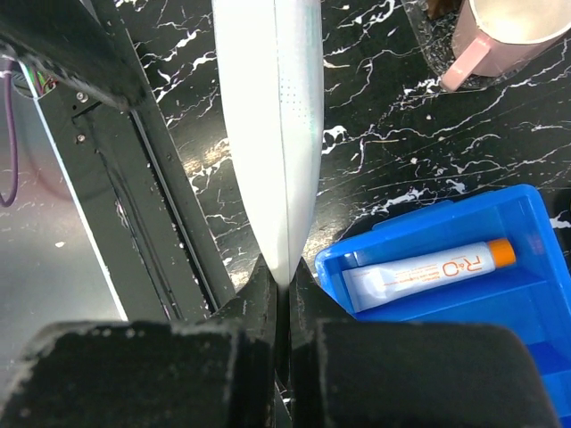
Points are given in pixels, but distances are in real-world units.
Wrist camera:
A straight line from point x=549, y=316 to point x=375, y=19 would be 35 centimetres long.
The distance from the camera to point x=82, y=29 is 10 centimetres.
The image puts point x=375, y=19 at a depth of 38 centimetres.
